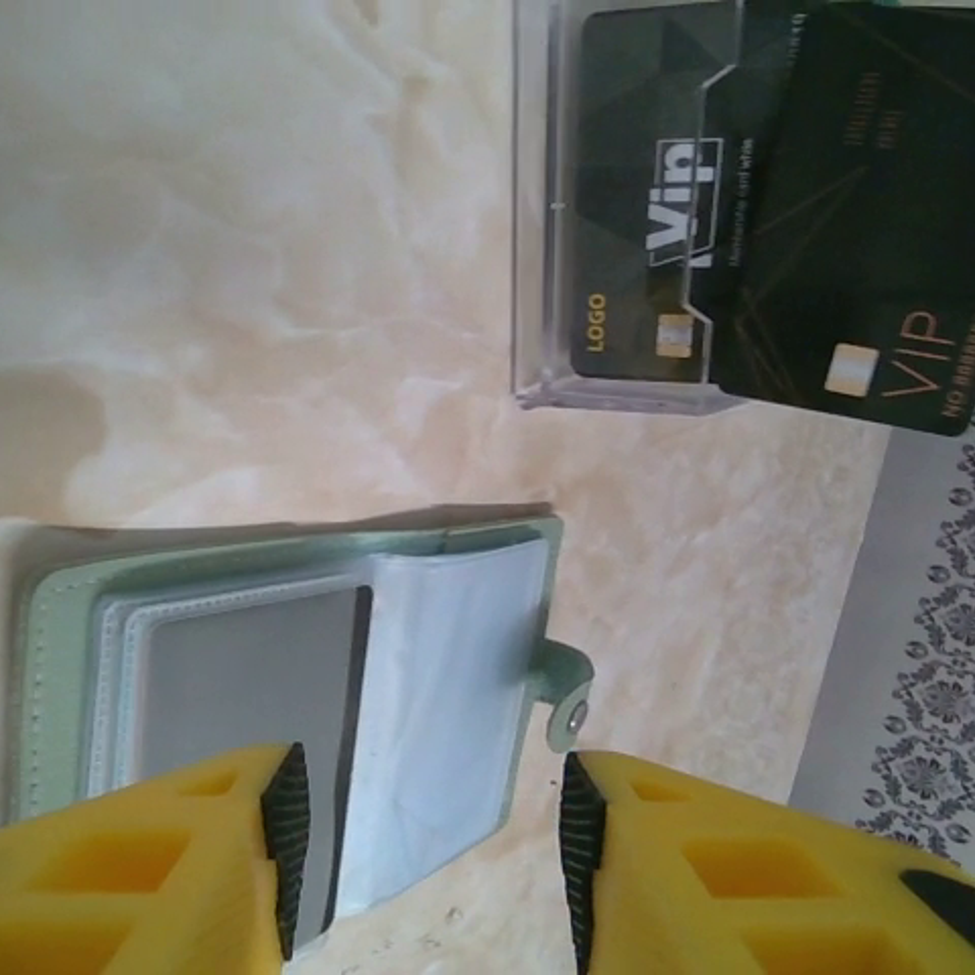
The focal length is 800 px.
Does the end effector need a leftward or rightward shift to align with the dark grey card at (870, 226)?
right
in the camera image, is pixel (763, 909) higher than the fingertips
no
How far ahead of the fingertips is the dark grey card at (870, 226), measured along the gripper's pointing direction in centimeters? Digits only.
11.7
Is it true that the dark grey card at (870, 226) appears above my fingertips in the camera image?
yes
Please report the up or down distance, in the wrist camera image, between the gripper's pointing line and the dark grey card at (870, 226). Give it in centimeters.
4.8 up
